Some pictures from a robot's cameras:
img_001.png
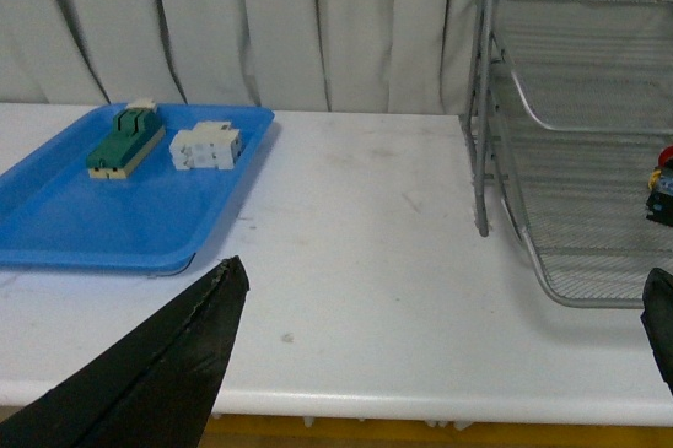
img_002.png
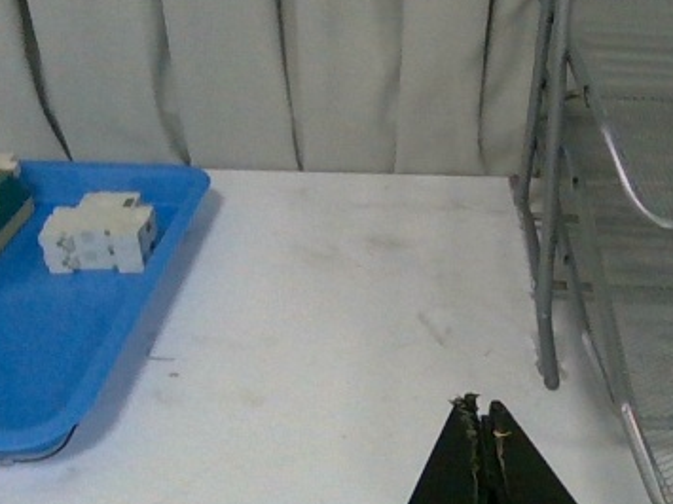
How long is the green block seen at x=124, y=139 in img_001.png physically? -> 12.4 centimetres
